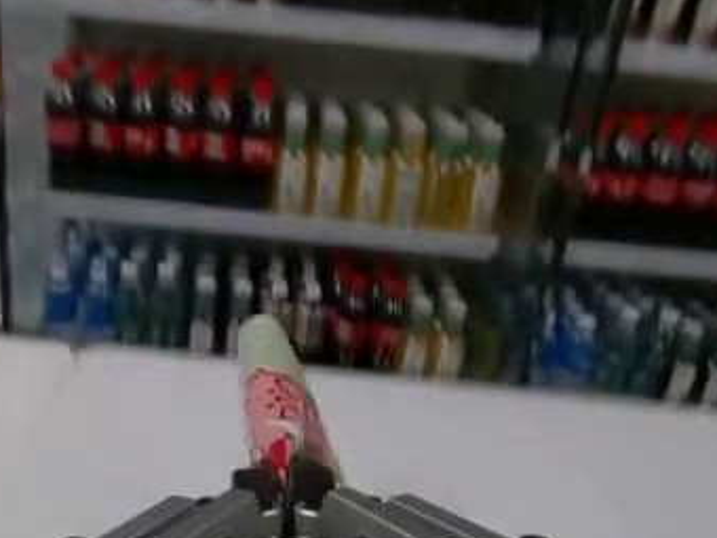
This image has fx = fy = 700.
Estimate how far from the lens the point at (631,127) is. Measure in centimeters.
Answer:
approximately 140.2 cm
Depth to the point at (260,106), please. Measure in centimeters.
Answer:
approximately 126.5 cm
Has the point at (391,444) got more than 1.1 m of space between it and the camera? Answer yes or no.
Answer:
no
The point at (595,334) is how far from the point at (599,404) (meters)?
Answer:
approximately 0.870 m
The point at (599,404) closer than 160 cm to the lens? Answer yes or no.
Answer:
yes
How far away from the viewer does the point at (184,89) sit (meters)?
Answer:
approximately 1.250 m
